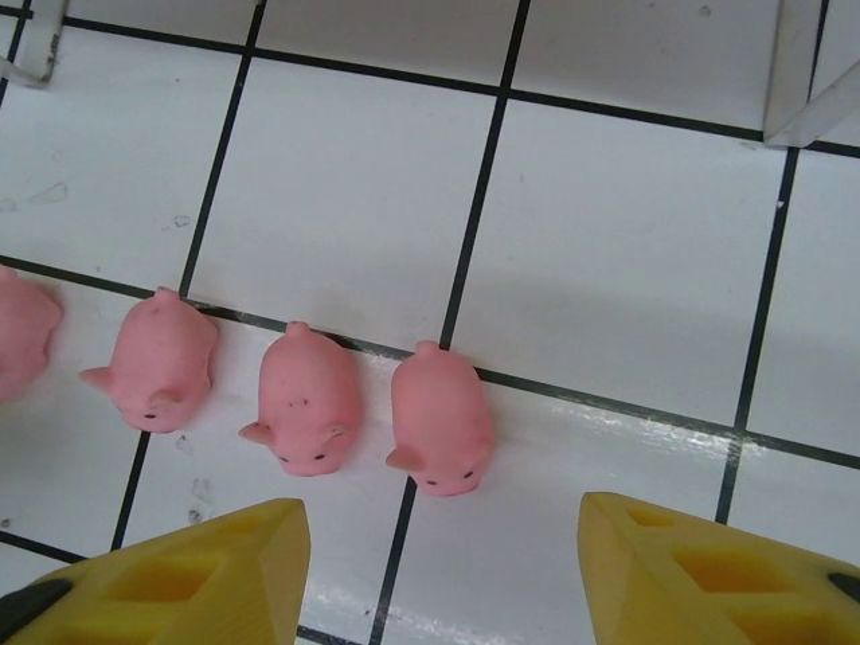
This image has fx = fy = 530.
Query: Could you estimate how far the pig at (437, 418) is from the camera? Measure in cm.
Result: around 15.8 centimetres
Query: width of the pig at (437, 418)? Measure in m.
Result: around 0.031 metres
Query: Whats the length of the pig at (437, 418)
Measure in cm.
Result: around 4.4 centimetres
